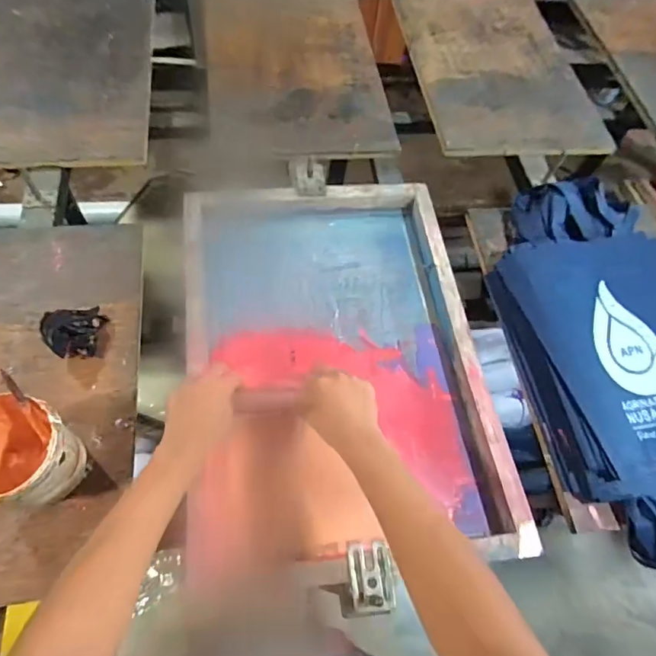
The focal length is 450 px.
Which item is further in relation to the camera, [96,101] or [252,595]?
[96,101]

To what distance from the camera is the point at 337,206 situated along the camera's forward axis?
2.858 ft

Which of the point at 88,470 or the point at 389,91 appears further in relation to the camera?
the point at 389,91

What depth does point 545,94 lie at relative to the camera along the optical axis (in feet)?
3.69

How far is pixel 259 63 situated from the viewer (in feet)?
3.47

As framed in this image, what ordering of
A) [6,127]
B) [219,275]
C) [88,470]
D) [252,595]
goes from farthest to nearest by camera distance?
[6,127] > [219,275] > [88,470] > [252,595]

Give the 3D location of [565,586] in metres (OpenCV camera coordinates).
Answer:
(0.754, 0.823, 1.415)

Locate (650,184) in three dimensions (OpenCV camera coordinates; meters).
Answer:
(1.276, -0.565, 1.902)

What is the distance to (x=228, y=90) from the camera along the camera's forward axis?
1043 mm

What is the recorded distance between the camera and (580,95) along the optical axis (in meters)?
1.14

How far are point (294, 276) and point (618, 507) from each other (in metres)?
0.61

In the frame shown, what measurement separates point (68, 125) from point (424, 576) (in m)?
1.09

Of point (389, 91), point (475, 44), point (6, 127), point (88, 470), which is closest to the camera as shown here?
point (88, 470)

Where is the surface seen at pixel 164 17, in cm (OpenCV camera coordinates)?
(-81.3, -153.4, 228.4)

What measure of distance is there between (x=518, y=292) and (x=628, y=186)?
1622 mm

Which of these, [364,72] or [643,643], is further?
[643,643]

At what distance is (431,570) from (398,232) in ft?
2.08

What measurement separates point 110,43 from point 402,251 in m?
0.84

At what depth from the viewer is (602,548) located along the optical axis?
1.54 metres

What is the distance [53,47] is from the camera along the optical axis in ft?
3.47

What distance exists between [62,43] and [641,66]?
148.3cm

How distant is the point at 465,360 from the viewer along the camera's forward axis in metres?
0.72

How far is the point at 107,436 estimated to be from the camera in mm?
624
